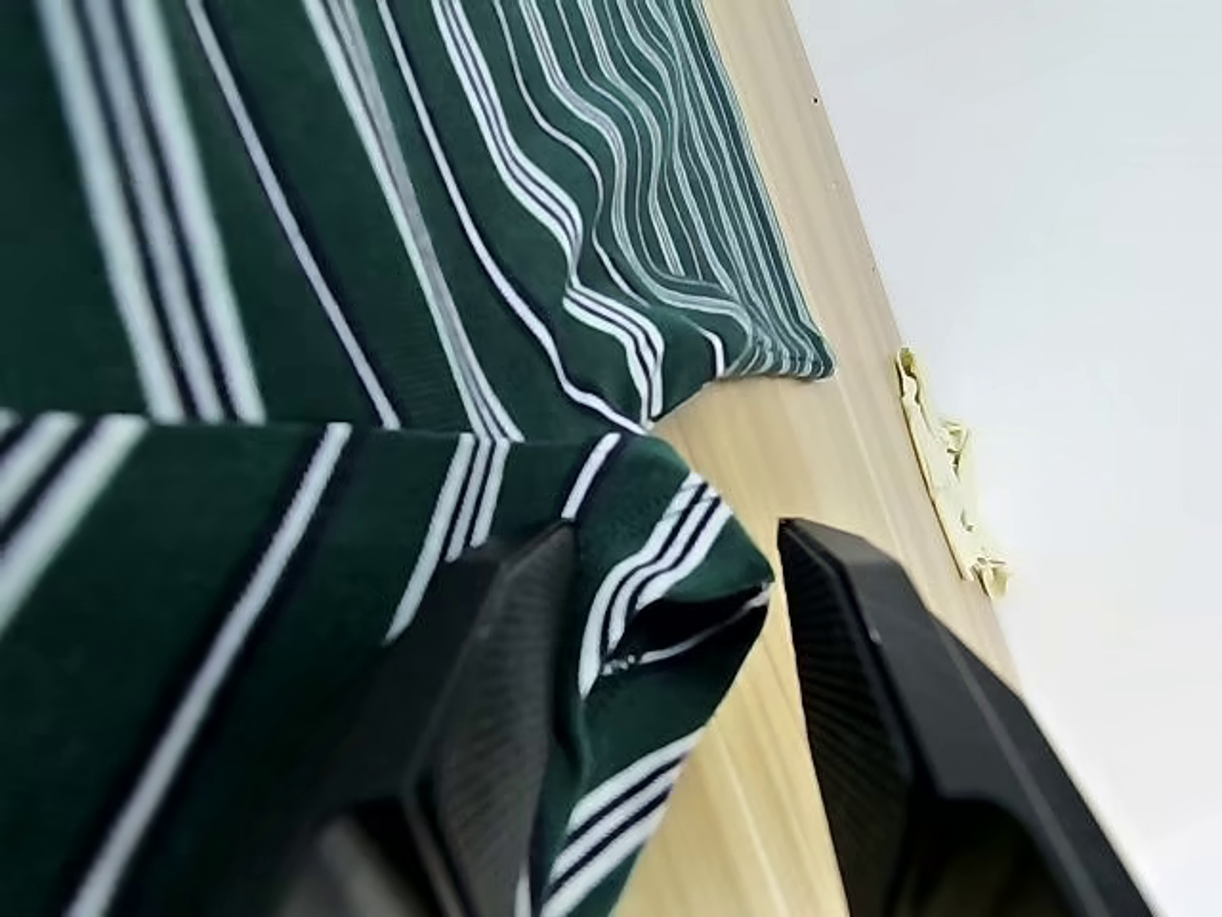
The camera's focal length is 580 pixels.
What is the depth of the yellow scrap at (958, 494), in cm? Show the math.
True span ≈ 25.1 cm
Edge pixels: (913, 349), (990, 597)
Span in pixels = √((990 − 913)² + (597 − 349)²) = 260 px
Depth = focal length × true span ÷ span in pixels = 580 × 25.1 ÷ 260 = 56.0 cm
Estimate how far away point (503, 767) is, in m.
0.070
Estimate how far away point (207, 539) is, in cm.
7.4
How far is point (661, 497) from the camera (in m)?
0.113
